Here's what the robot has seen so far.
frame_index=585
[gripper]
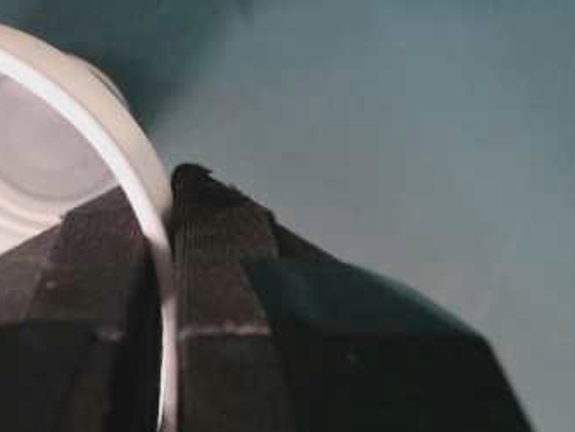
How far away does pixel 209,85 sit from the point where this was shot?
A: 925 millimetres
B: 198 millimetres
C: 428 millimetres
B

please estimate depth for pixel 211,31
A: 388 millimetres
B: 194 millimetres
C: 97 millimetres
B

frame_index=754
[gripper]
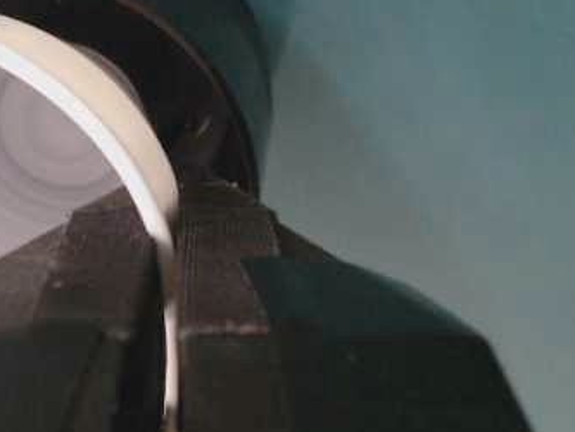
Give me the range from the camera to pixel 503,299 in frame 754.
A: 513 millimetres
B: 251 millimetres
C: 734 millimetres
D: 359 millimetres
B

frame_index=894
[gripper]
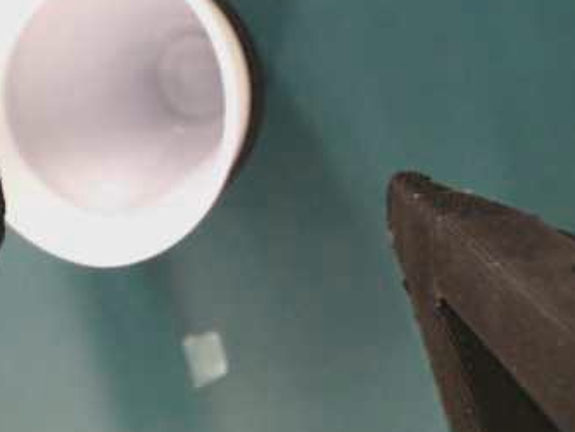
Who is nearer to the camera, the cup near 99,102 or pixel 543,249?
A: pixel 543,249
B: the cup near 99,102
A

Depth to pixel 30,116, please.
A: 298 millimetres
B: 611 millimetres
A

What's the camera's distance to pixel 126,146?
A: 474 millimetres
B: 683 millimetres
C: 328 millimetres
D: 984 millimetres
C

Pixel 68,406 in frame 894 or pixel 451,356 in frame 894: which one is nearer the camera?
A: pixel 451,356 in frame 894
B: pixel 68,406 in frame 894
A

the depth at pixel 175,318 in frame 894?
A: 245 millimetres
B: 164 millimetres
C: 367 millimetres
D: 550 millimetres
C

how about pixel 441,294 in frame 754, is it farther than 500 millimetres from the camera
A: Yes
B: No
B

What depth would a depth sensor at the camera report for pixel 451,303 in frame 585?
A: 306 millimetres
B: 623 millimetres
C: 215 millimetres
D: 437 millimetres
C

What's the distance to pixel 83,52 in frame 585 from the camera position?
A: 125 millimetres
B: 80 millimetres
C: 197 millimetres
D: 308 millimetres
C

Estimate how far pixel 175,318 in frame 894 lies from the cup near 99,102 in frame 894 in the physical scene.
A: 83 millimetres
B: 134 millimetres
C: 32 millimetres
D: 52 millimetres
A

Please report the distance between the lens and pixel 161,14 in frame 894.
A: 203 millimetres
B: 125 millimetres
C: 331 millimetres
C

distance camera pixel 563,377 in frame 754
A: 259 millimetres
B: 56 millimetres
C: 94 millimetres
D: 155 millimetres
A

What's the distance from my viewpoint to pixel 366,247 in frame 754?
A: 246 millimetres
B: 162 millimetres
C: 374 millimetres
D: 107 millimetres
A

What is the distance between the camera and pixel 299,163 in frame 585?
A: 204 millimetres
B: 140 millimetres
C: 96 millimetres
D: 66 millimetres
A

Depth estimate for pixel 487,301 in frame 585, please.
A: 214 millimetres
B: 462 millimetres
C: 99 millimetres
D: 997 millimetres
A

